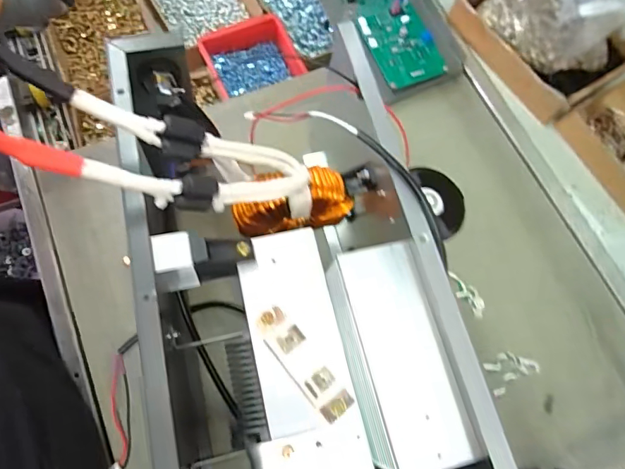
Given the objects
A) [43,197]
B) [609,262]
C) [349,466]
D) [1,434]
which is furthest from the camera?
[609,262]

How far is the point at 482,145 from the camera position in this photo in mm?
622

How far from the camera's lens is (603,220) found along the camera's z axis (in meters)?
0.61

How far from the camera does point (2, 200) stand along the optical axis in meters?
0.96

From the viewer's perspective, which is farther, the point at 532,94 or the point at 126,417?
the point at 532,94

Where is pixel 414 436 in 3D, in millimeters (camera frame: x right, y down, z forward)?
(70, 141, 324)

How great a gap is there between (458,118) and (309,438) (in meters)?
0.48

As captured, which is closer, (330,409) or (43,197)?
(330,409)

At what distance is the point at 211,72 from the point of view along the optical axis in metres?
0.67

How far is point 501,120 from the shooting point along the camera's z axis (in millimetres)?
636

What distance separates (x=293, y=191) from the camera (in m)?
0.36

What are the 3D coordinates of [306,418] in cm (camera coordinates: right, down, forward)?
(-0.5, 12.8, 31.8)

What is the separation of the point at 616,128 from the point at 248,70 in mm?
531

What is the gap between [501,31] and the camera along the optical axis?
617 mm

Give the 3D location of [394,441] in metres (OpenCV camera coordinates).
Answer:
(0.057, 0.145, 0.327)

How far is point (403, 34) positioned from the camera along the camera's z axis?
649 millimetres

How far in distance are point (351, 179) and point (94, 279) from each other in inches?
12.90

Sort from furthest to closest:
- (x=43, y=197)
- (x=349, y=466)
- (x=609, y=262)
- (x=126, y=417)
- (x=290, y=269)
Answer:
(x=609, y=262) > (x=43, y=197) > (x=126, y=417) > (x=290, y=269) > (x=349, y=466)

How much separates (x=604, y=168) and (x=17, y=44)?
86.8cm

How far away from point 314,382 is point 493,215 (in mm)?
400

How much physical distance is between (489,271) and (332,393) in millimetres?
357

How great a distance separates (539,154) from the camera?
0.62 m

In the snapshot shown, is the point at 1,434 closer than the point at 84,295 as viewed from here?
Yes
